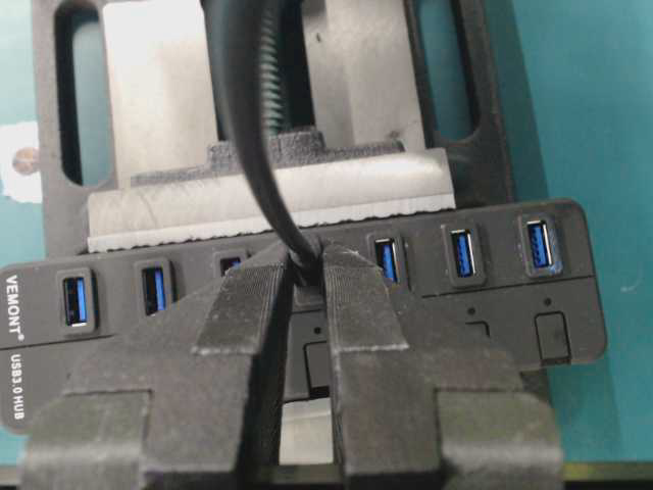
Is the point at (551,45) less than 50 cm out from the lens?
yes

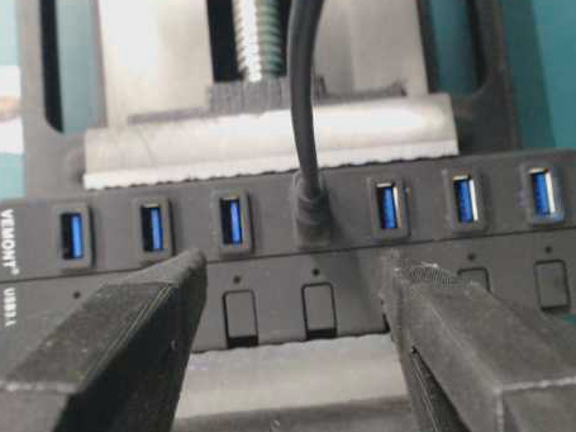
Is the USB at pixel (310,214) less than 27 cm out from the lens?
yes

